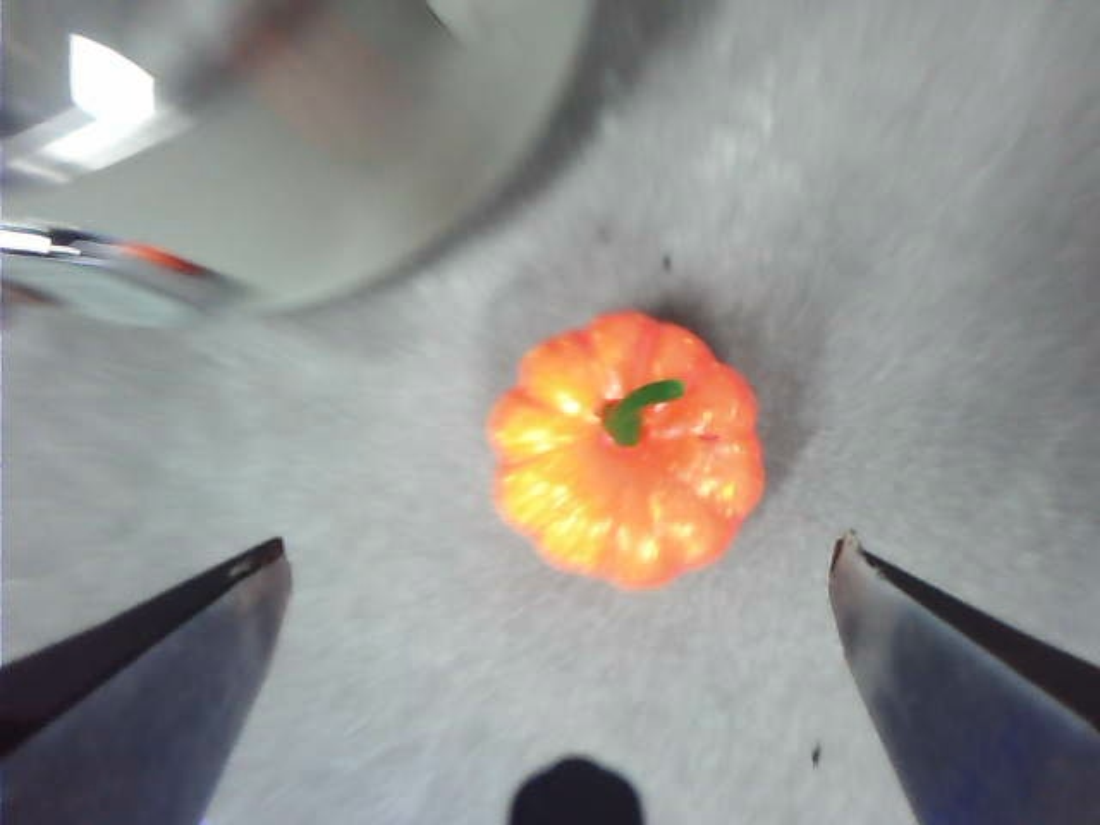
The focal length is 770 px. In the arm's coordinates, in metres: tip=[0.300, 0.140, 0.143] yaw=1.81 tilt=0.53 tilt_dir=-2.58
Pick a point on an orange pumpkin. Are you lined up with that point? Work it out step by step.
Orange pumpkin: pixel (624, 433)
Where the gripper would land: (612, 543)
Error right in the image ≈ 0.003 m
Error up in the image ≈ 0.029 m
Image right, in the arm's axes = (cos(yaw), sin(yaw)) = (cos(1.81), sin(1.81)) = (-0.237, 0.972)
Image up, in the arm's axes = (-sin(yaw), cos(yaw)) = (-0.972, -0.237)
Move = error right × image right + error up × image up = 0.003 × (-0.237, 0.972) + 0.029 × (-0.972, -0.237) = (-0.029, -0.004) m
Goal = tip + move = (0.300, 0.140) + (-0.029, -0.004) = (0.271, 0.136) m
Distance to move = √((-0.029)² + (-0.004)²) = 0.029 m
Lined up (within 0.02 m)? 0.029 ≥ 0.02, so no
